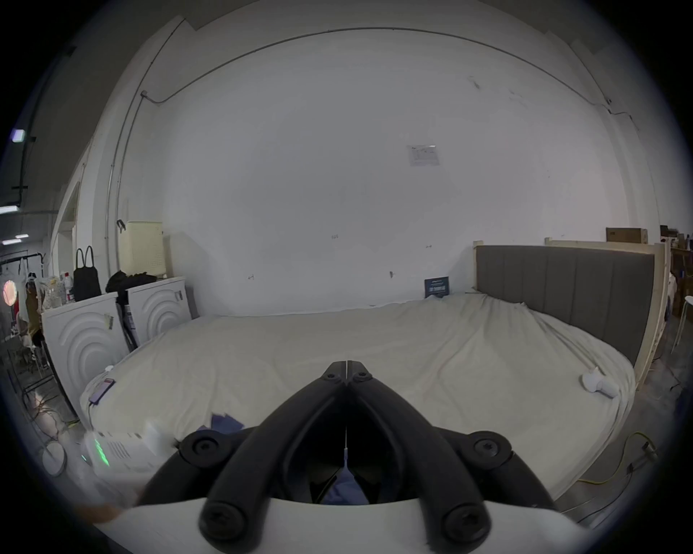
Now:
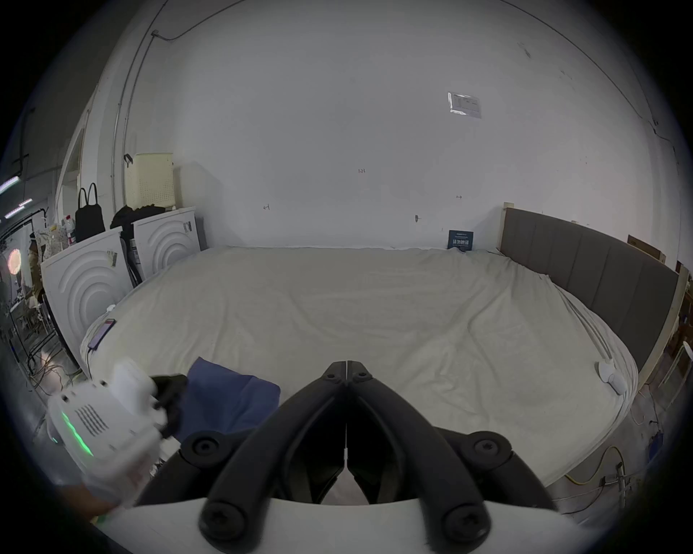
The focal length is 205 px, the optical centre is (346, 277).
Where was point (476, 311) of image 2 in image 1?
[447, 357]
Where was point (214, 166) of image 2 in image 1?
[201, 237]
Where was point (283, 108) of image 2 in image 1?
[259, 182]
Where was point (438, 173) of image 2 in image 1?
[406, 228]
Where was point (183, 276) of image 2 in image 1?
[176, 344]
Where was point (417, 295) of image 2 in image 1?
[389, 351]
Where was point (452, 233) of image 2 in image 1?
[427, 282]
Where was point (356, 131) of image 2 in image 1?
[325, 199]
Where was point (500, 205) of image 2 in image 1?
[470, 244]
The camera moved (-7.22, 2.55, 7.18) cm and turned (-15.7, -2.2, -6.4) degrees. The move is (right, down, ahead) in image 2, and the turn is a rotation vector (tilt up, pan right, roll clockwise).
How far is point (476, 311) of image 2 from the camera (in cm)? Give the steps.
In image 1: (447, 357)
Lens distortion: too large to triangulate
Estimated depth ≈ 52.6 cm
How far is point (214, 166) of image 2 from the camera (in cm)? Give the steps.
In image 1: (201, 237)
Lens distortion: too large to triangulate
Estimated depth ≈ 120.9 cm
